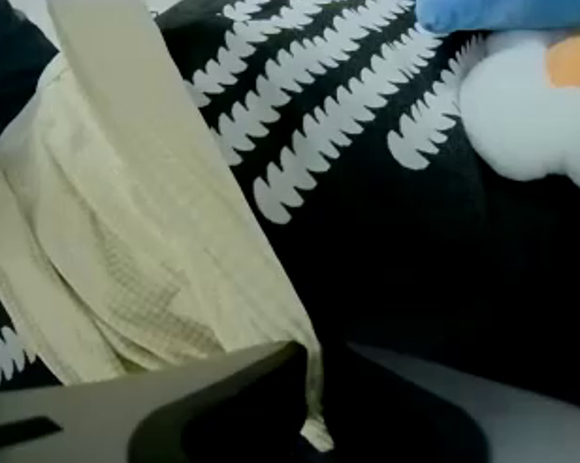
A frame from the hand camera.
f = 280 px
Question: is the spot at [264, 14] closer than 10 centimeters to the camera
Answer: No

